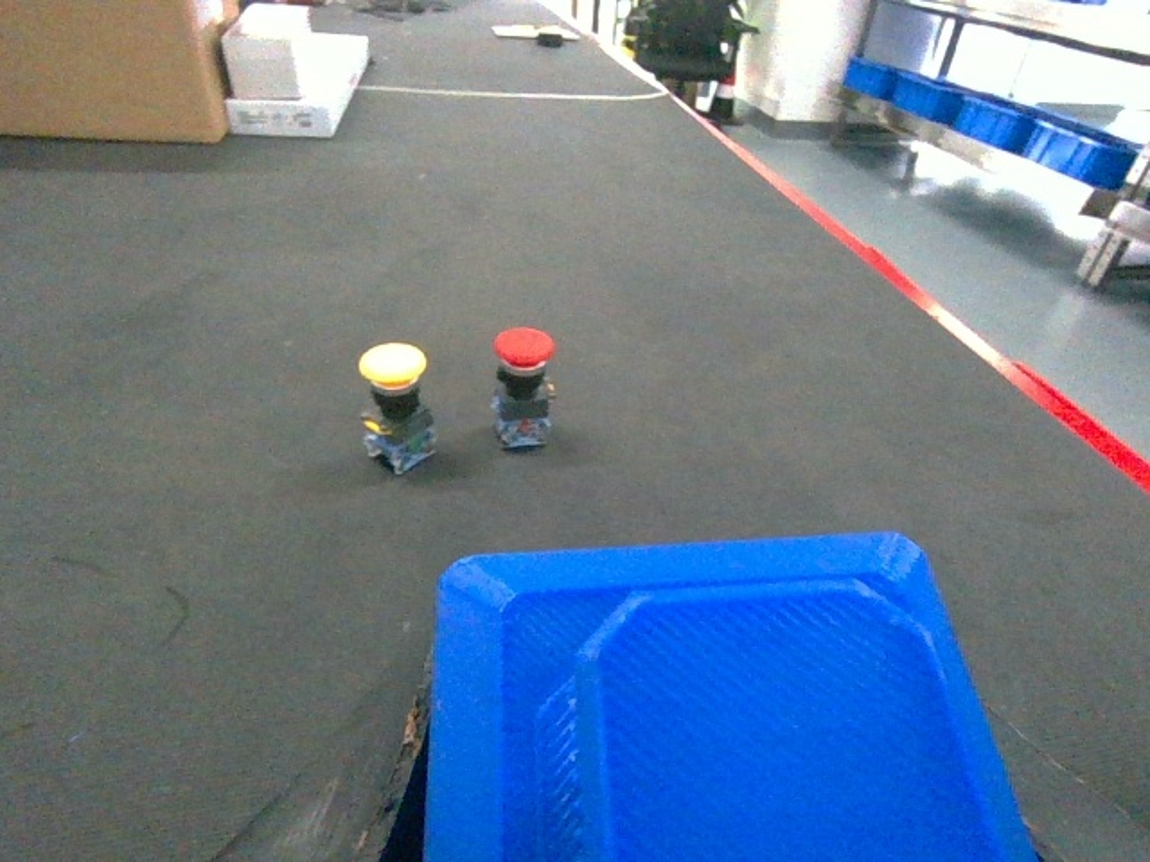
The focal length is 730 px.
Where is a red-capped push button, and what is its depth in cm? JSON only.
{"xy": [523, 383], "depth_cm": 47.0}
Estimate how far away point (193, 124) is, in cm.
94.7
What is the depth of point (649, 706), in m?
0.06
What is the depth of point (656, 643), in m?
0.06
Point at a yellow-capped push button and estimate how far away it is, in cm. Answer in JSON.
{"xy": [396, 404], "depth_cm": 44.2}
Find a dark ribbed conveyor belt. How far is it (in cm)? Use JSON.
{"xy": [755, 324], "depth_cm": 69.5}
